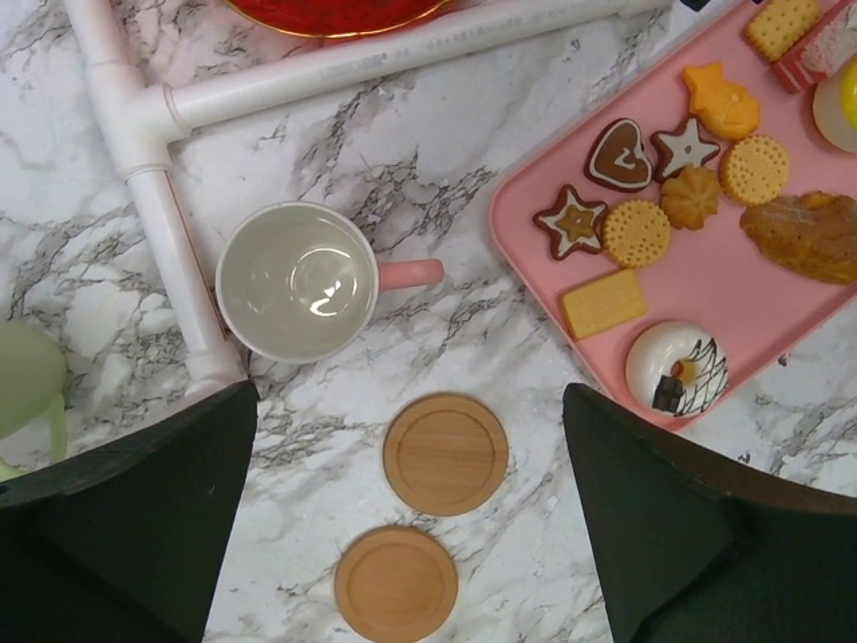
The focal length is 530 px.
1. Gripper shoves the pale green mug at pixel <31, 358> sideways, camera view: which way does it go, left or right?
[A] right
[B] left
[B] left
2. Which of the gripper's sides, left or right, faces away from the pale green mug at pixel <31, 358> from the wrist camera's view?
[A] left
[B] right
[B] right
